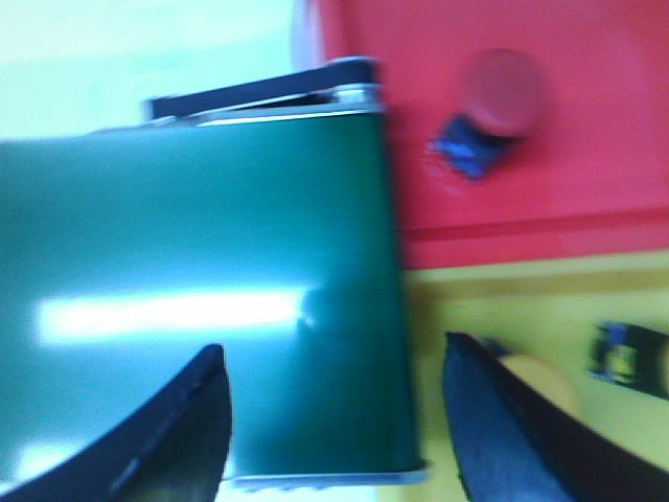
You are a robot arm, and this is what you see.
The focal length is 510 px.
To line up with the yellow tray at pixel column 539, row 307, the gripper must shift right.
Distance from the claw tips to the red tray at pixel column 581, row 188 is estimated at 22.4 centimetres.
The remaining forward travel before the fingers are even with the yellow tray at pixel column 539, row 307 is 15.1 centimetres.
